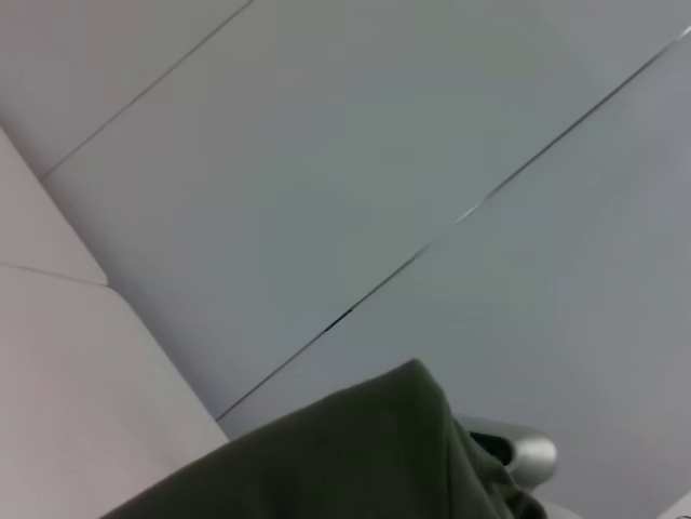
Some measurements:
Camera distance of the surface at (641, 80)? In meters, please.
0.803 m
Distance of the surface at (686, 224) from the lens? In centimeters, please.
78.0 cm
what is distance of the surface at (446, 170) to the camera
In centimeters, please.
81.8 cm
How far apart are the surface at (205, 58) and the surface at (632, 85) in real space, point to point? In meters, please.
0.535 m
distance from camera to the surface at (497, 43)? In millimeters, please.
827 mm
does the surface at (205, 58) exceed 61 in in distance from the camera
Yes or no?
no
